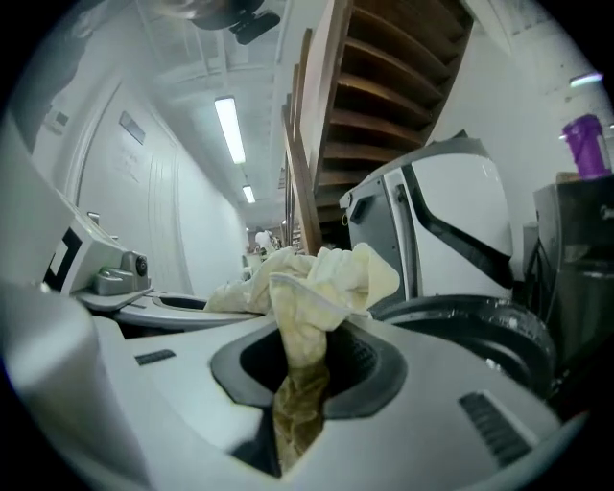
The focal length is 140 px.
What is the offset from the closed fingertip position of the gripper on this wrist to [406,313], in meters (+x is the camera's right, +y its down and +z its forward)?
(0.171, 0.074, 0.104)

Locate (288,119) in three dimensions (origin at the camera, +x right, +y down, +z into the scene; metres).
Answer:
(-0.261, -1.317, 1.283)

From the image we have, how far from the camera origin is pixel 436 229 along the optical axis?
347 millimetres

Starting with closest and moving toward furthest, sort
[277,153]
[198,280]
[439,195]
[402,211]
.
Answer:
[439,195], [402,211], [198,280], [277,153]

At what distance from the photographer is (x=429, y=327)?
0.548 ft

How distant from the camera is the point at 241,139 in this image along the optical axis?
156.1 centimetres

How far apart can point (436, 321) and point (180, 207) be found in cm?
203.8

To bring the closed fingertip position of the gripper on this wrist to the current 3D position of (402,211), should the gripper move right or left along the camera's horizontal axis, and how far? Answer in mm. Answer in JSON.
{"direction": "right", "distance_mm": 308}

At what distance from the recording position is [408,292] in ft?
1.431

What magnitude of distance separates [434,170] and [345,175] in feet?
3.812

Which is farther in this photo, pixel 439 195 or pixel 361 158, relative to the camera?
pixel 361 158

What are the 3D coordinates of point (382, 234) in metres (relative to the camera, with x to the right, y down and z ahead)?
(0.267, -0.023, 0.519)

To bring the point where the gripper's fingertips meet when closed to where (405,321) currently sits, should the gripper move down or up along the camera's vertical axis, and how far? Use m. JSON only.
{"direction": "down", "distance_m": 0.086}

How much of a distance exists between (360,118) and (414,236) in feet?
3.617

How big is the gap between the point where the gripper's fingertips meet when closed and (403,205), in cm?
47.6

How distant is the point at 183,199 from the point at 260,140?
1545mm

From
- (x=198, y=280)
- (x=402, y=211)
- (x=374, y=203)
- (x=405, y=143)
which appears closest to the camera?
(x=402, y=211)

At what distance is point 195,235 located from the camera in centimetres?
152.2

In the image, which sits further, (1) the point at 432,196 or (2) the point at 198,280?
(2) the point at 198,280

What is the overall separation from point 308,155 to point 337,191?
535 mm

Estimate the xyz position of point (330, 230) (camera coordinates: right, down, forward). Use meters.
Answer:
(0.257, -0.140, 2.016)

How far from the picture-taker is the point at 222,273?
2.181 metres

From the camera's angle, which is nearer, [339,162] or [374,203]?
[374,203]

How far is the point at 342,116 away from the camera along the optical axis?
877mm

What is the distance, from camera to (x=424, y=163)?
34.2 centimetres

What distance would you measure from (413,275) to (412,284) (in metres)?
0.031

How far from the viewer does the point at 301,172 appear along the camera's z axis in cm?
129.3
